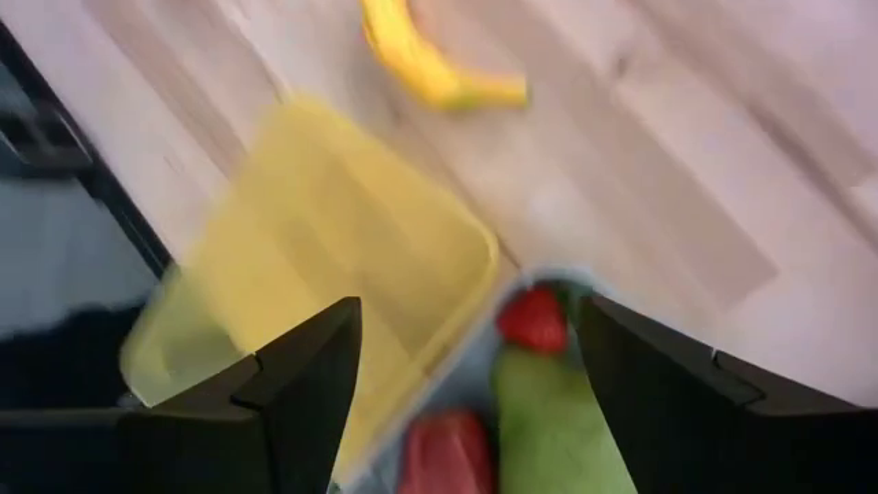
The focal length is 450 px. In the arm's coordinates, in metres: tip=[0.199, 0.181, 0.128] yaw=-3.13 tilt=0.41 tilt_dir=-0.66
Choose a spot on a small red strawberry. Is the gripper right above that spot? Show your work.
Small red strawberry: at (532, 320)
Spot straight below the gripper: (540, 252)
Error right in the picture ≈ 0.001 m
Error up in the picture ≈ -0.029 m
Picture right, in the arm's axes = (cos(yaw), sin(yaw)) = (cos(-3.13), sin(-3.13)) = (-1.000, -0.012)
Picture up, in the arm's axes = (-sin(yaw), cos(yaw)) = (0.012, -1.000)
Move = error right · picture right + error up · picture up = 0.001 · (-1.000, -0.012) + (-0.029) · (0.012, -1.000) = (-0.001, 0.029) m
Target = tip + move = (0.199, 0.181) + (-0.001, 0.029) = (0.198, 0.210) m
Distance to move = √((-0.001)² + 0.029²) = 0.029 m
Lined up (within 0.02 m)? 0.029 ≥ 0.02, so no
